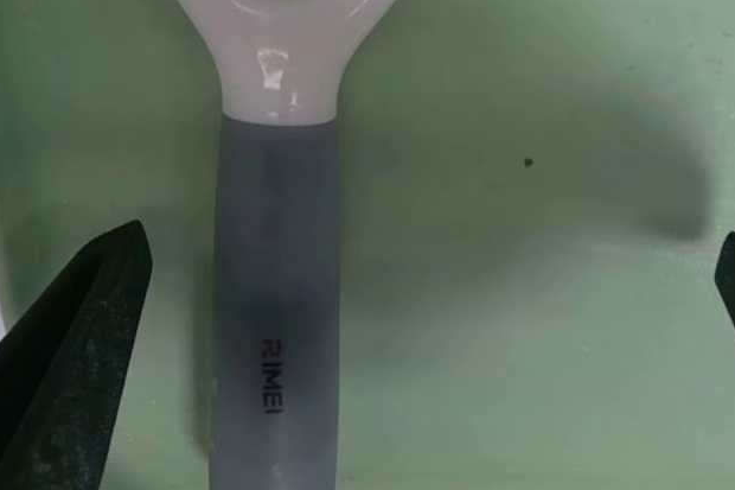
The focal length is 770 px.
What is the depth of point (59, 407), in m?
0.085
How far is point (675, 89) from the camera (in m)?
0.123
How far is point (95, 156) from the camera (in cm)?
12.9
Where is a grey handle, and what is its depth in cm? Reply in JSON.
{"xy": [275, 179], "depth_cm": 11.5}
